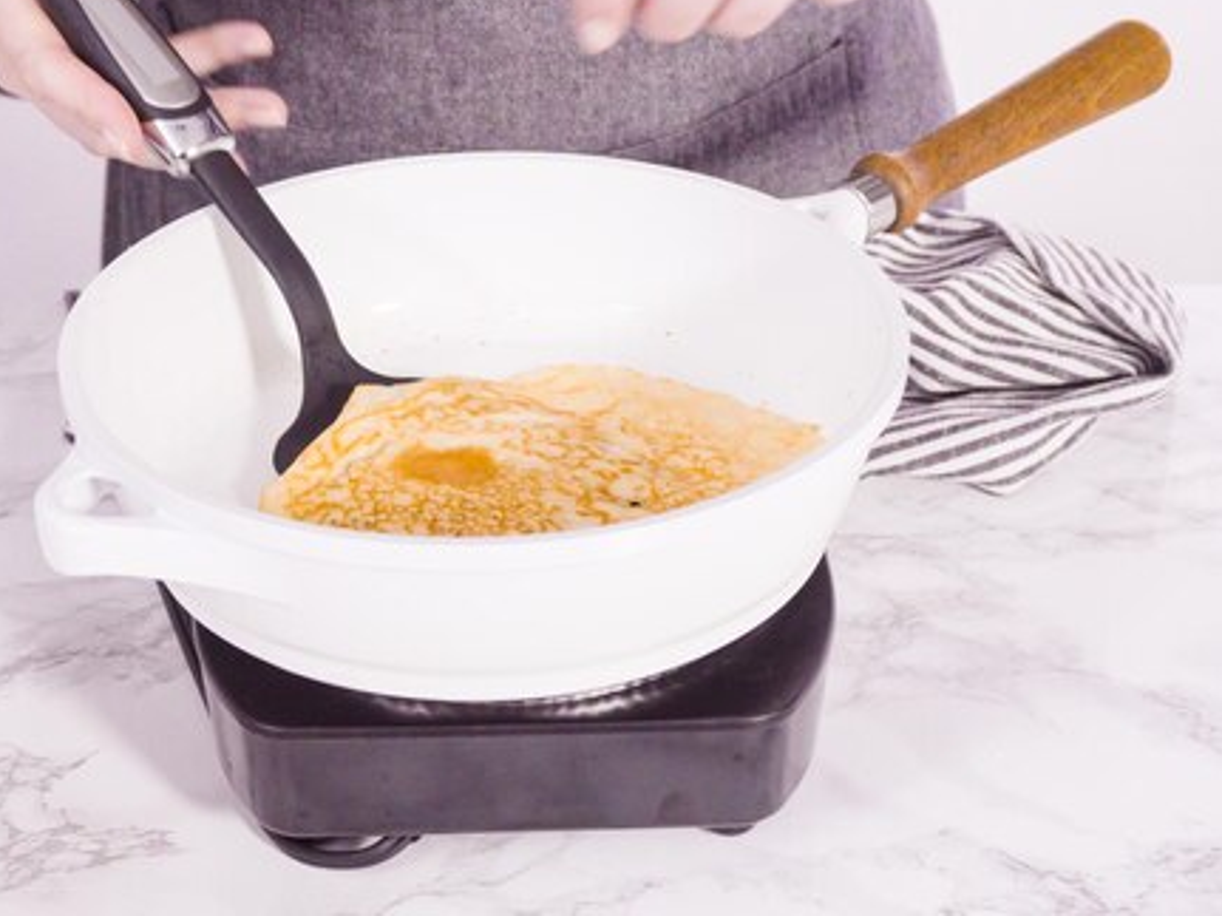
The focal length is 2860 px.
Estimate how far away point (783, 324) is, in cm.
101.0
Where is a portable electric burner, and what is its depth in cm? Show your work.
Position in the image: (520, 744)
Opposite edges: (225, 767), (815, 727)
Span in pixels = sqrt((815 - 225)^2 + (767 - 727)^2) = 591 px
Actual span: about 18.3 cm
Distance = focal length * actual span / span in pixels = 2860 * 18.3 / 591 = 88.6 cm
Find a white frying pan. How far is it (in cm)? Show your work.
Position in the image: (506, 313)
Opposite edges: (46, 534), (1161, 75)
Span in pixels = sqrt((1161 - 46)^2 + (534 - 75)^2) = 1206 px
Actual span: about 41.7 cm
Distance = focal length * actual span / span in pixels = 2860 * 41.7 / 1206 = 98.9 cm
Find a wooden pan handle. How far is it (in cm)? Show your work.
Position in the image: (1024, 117)
Opposite edges: (891, 188), (1163, 43)
Span in pixels = sqrt((1163 - 891)^2 + (188 - 43)^2) = 308 px
Actual span: about 11.2 cm
Distance = focal length * actual span / span in pixels = 2860 * 11.2 / 308 = 104.0 cm
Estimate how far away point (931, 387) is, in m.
1.12
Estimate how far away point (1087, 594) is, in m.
1.05
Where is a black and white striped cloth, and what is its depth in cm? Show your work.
Position in the image: (1016, 350)
Opposite edges: (871, 449), (1166, 293)
Span in pixels = sqrt((1166 - 871)^2 + (449 - 293)^2) = 334 px
Actual span: about 13.1 cm
Distance = focal length * actual span / span in pixels = 2860 * 13.1 / 334 = 112.2 cm
